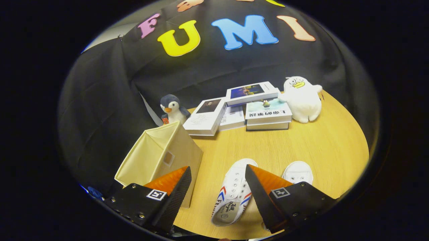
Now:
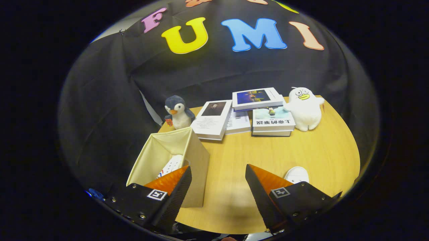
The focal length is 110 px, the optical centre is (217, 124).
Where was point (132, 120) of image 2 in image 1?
[133, 122]
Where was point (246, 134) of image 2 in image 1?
[241, 129]
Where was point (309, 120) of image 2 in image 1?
[308, 109]
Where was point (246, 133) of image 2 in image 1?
[241, 128]
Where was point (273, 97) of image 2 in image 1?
[268, 90]
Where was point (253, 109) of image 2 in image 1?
[247, 103]
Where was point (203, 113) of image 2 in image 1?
[198, 111]
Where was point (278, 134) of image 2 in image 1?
[274, 127]
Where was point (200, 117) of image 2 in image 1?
[194, 115]
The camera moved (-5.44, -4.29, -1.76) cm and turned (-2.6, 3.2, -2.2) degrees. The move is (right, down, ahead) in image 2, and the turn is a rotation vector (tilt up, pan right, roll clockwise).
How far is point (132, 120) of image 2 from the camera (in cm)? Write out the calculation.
Same point in image 1: (133, 122)
Lens distortion: too large to triangulate
Depth: about 79.2 cm
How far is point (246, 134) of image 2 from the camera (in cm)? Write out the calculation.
Same point in image 1: (241, 129)
Lens distortion: small
With the camera's turn undone = (241, 129) rotated by (2.6, -3.2, 2.2) degrees = (234, 125)
Shift in x = 234 - 246 = -12 px
Pixels from centre = 234 - 217 = 17 px
Depth = (focal length * move right - pixels from centre * move ahead) / shift = (110 * (-5.44) - 17 * (-1.76)) / (-12) = (-598.4 - (-29.92)) / (-12) = -568.48 / (-12) = 47.4 cm
